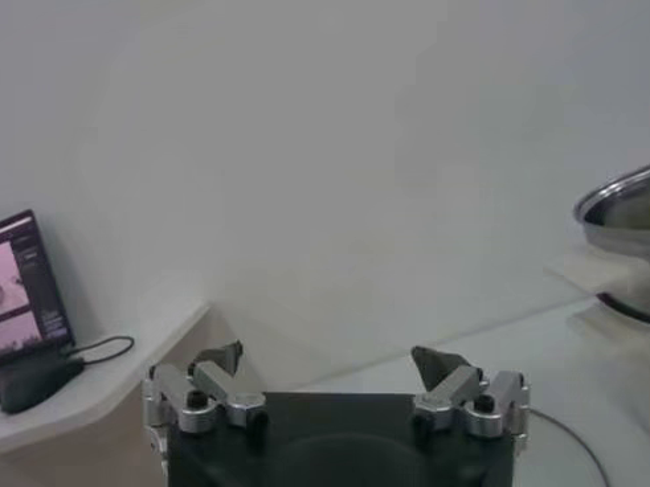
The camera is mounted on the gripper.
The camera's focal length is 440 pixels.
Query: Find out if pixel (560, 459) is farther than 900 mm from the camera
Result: no
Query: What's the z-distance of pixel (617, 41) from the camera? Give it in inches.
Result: 25.0 in
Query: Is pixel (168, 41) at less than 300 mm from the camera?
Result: no
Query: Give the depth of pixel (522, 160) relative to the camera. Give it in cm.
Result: 67.7 cm
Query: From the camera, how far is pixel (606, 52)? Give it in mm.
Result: 639 mm
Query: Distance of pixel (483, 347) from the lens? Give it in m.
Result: 0.684 m
